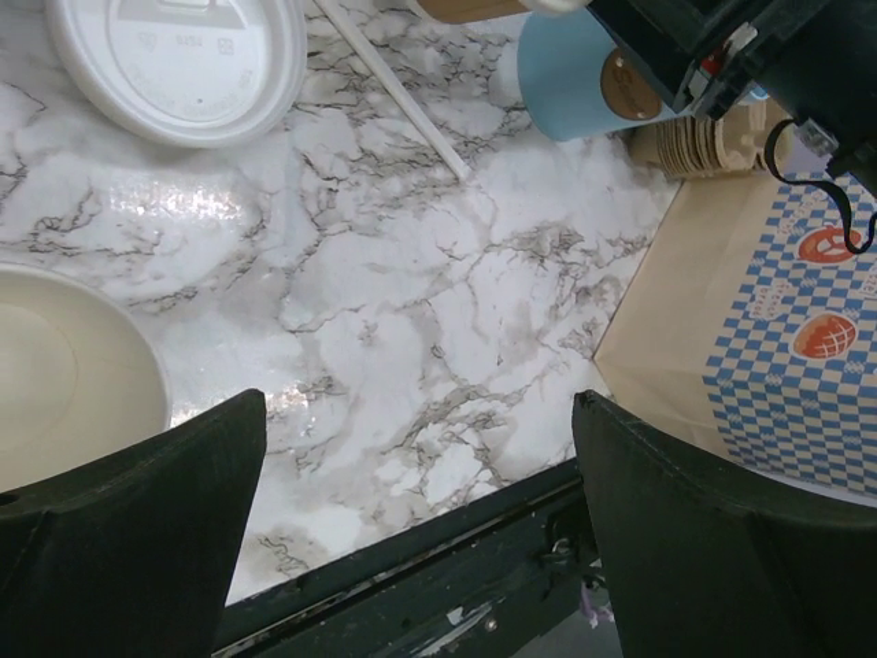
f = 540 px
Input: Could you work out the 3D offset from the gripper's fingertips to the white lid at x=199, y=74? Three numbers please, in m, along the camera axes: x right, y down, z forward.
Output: (-0.096, -0.129, 0.076)
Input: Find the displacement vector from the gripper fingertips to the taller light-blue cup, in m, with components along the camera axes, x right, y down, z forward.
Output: (0.095, -0.224, 0.236)
